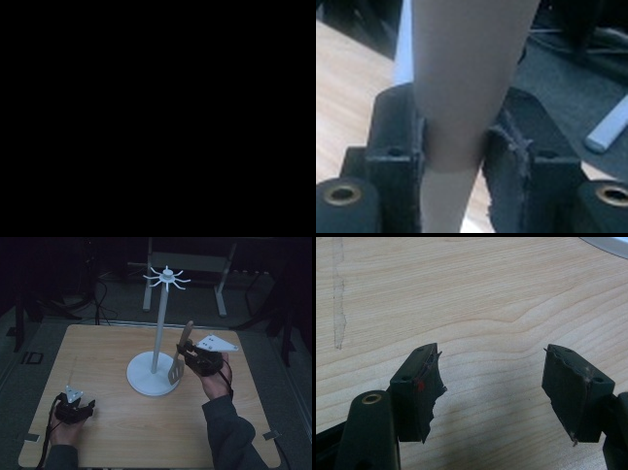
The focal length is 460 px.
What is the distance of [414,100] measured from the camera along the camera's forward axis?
90mm

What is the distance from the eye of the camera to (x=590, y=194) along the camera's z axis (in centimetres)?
7.4

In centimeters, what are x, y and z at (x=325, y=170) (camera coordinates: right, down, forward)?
(-13.5, 5.0, 41.4)

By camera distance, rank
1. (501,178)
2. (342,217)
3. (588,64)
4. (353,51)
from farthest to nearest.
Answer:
(588,64) > (353,51) > (501,178) > (342,217)

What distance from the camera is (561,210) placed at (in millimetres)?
79

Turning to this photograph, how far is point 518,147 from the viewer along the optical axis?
3.24 inches

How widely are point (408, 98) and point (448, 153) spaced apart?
0.045 feet

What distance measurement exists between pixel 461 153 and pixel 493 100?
0.01 meters

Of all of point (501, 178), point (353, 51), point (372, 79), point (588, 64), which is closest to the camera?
point (501, 178)

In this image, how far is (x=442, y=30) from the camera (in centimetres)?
7.3

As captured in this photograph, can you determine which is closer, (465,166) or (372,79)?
(465,166)

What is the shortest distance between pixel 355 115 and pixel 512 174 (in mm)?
423

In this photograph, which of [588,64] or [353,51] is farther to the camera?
[588,64]

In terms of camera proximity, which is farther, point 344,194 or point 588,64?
point 588,64

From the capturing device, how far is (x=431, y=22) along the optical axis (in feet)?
0.24

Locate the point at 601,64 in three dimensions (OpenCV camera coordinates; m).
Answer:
(0.497, -0.205, 1.885)

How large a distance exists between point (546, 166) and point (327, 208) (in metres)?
0.04

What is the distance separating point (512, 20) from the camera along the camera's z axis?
0.234 feet

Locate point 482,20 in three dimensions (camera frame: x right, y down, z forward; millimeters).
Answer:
(1, -15, 70)

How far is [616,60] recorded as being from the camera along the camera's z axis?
1.92m

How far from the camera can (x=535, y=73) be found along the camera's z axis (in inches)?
69.43
